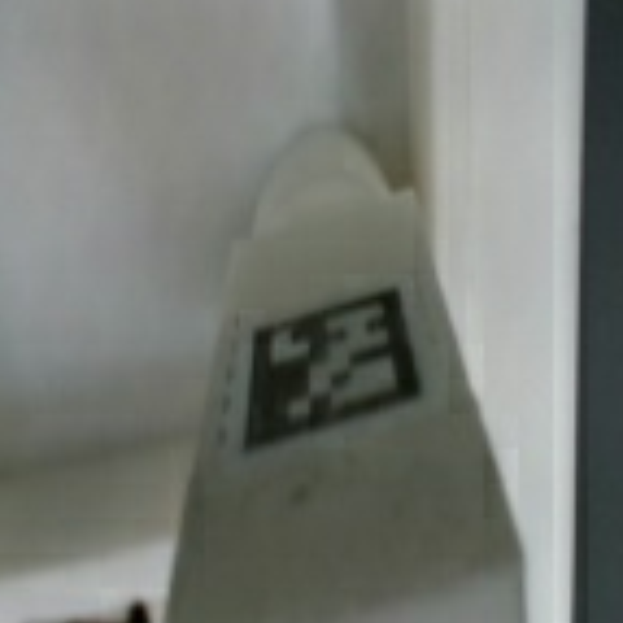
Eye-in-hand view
Q1. Estimate depth: the spot at column 450, row 472.
[a] 6.8 centimetres
[b] 3.6 centimetres
A1. [a]

Q2. Where along the depth axis is the spot at column 450, row 185, counting from the camera?
[a] 20.0 centimetres
[b] 11.9 centimetres
A2. [b]

Q3. camera to the spot at column 76, row 150 distance pls
[a] 14.0 centimetres
[b] 26.4 centimetres
A3. [a]

Q4. Say whether the spot at column 533, row 71 is located less than 20 centimetres from the camera that shot this.
[a] No
[b] Yes
A4. [b]

